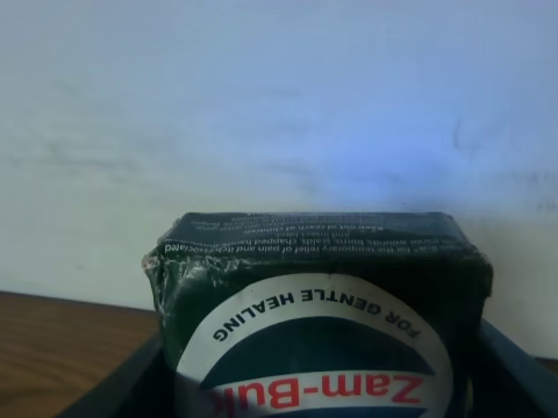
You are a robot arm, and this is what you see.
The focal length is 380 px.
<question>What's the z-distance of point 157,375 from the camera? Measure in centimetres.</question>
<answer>roughly 7.1 centimeters</answer>
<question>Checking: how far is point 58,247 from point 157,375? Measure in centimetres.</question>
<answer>roughly 27.2 centimeters</answer>
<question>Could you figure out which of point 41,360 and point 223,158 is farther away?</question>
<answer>point 41,360</answer>
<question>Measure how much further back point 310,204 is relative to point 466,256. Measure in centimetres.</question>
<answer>roughly 13.4 centimeters</answer>
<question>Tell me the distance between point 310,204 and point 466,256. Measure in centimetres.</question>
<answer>roughly 13.6 centimeters</answer>
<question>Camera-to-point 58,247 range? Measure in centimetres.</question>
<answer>roughly 30.1 centimeters</answer>
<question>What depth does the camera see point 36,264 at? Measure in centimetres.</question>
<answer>roughly 32.4 centimeters</answer>
